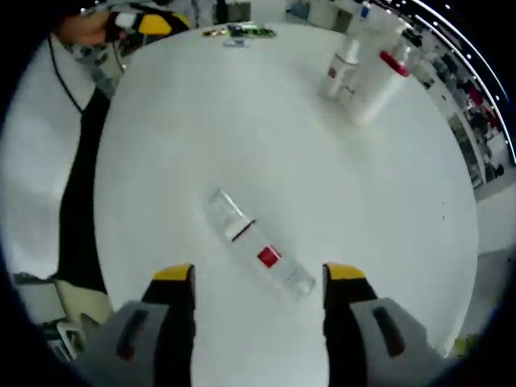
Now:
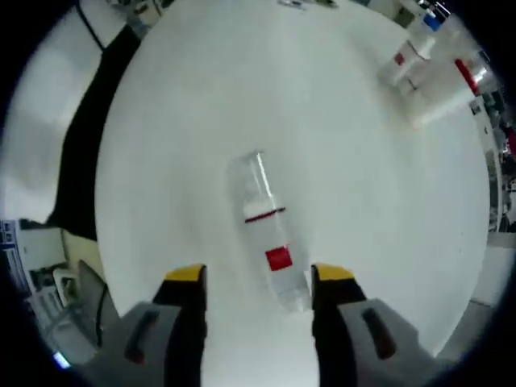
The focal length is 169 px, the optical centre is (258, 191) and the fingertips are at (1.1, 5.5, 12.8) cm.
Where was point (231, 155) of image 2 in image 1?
[204, 190]
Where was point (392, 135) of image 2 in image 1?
[339, 140]
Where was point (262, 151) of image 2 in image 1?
[228, 186]
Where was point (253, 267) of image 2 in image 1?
[246, 273]
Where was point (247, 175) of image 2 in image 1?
[218, 210]
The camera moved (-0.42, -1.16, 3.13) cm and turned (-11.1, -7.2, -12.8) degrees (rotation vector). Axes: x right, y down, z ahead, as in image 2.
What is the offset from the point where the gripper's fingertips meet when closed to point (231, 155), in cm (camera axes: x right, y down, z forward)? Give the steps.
Match in image 1: (204, 190)
Lens distortion: small
Without the rotation = (204, 190) rotated by (11.1, 7.2, 12.8) degrees = (231, 148)
Shift in y = 148 - 155 = -7 px, too small to triangulate
Depth ≈ 13.5 cm
Right of the camera = (x - centre x) × depth / focal length = (231 - 258) × 13.5 / 169 = -2.2 cm
Down from the camera = (y - centre y) × depth / focal length = (155 - 191) × 13.5 / 169 = -2.9 cm
Offset = (right, down, depth) - fingertips = (-2.2, -2.9, 13.5) - (1.1, 5.5, 12.8) = (-3.3, -8.4, 0.7) cm
Would closing now pinch that exact spot? no
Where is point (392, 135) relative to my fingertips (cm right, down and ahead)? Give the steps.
Match in image 1: (339, 140)
Lens distortion: too large to triangulate
Depth ≈ 14.0 cm
Right of the camera ≈ 15.2 cm
Down from the camera ≈ -6.5 cm
Offset = (right, down, depth) - fingertips = (15.2, -6.5, 14.0) - (1.1, 5.5, 12.8) = (14.1, -12.0, 1.2) cm
Would closing now pinch that exact spot? no
